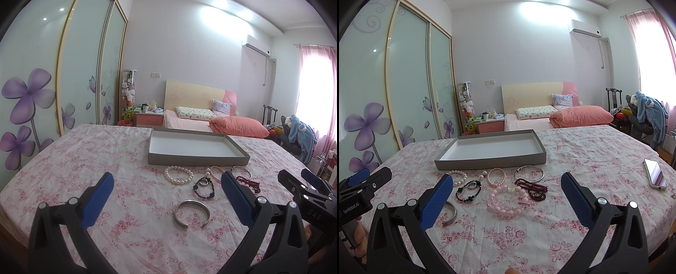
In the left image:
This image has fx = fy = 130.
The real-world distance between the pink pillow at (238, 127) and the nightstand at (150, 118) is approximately 1.38 metres.
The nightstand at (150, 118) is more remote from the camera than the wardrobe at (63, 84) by 1.40 metres.
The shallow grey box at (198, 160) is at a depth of 0.35 metres.
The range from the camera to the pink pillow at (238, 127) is 1.31 metres.
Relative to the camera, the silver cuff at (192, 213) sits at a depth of 0.21 metres.
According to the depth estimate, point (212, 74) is 2.23 metres from the camera.
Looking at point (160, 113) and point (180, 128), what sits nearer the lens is point (180, 128).
